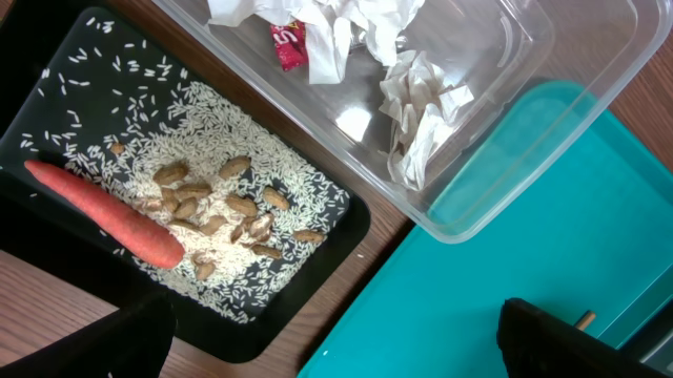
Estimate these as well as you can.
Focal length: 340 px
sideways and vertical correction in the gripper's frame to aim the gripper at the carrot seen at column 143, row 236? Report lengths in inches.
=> 6.0in to the left, 3.1in down
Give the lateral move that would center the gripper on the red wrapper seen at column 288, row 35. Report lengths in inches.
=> 1.3in to the left
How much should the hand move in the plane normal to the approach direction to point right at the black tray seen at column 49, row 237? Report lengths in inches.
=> 9.1in to the left, 3.2in down
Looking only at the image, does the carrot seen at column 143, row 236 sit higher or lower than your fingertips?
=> higher
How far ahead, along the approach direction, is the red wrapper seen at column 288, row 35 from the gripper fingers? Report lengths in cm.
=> 17.6cm
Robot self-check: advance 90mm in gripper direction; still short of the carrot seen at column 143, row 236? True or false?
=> true
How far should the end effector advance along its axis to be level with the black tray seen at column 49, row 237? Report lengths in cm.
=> 15.5cm
